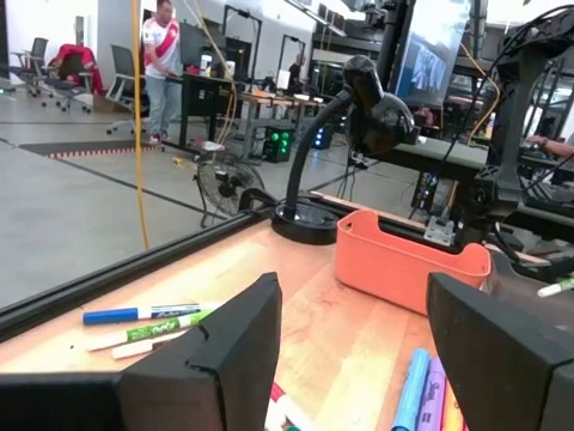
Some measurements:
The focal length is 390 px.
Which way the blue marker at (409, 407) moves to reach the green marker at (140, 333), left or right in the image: left.
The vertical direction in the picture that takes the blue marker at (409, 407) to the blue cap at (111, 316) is up.
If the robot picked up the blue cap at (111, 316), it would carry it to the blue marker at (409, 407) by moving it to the right in the frame.
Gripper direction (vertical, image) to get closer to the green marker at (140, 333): down.
